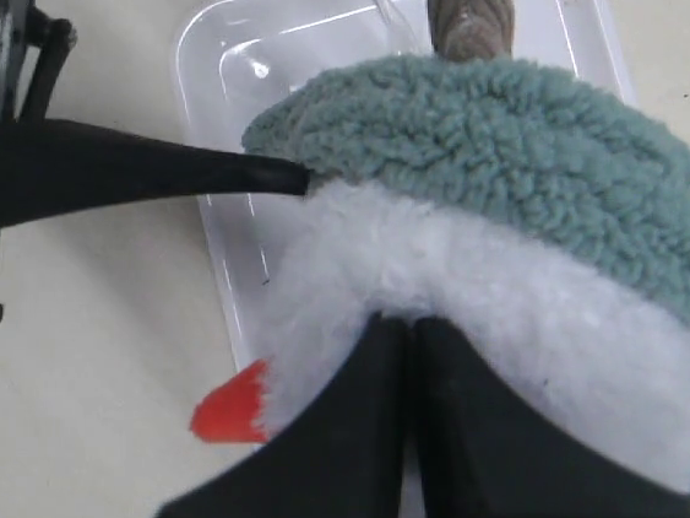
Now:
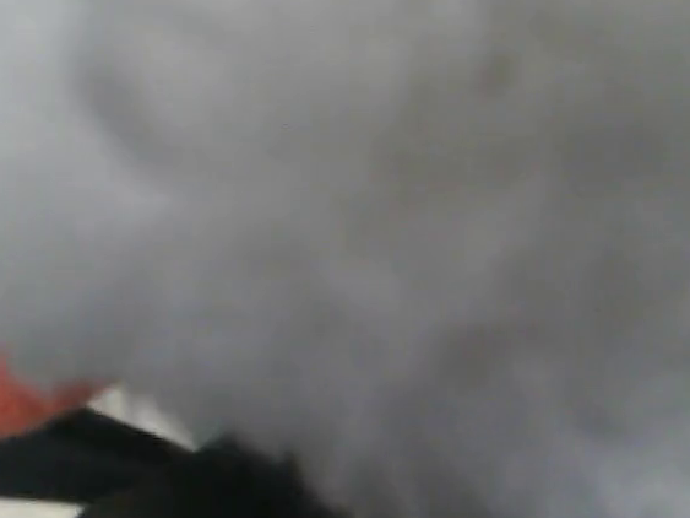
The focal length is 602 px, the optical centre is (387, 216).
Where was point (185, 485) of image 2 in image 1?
on the gripper
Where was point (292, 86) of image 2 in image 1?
[266, 213]
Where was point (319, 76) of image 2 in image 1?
[290, 213]
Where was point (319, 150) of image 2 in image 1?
[272, 271]
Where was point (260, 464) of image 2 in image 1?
on the gripper
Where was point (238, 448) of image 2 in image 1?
on the gripper
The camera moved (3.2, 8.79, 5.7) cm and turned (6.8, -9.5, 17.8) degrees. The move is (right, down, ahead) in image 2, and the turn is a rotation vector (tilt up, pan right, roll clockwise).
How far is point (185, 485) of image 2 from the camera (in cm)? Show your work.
In image 1: it moves with the camera, so can't triangulate
Estimated depth: about 6.2 cm
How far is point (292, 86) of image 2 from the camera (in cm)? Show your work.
In image 1: (266, 213)
Lens distortion: small
With the camera's turn undone = (266, 213) rotated by (-6.8, 9.5, -17.8) degrees = (381, 305)
Shift in y = 305 - 86 = 219 px
Pixels from centre = 305 - 216 = 89 px
Depth = (focal length * move down - pixels from centre * move ahead) / shift = (602 * 8.79 - 89 * 5.7) / 219 = (5291.58 - 507.3) / 219 = 4784.28 / 219 = 21.8 cm
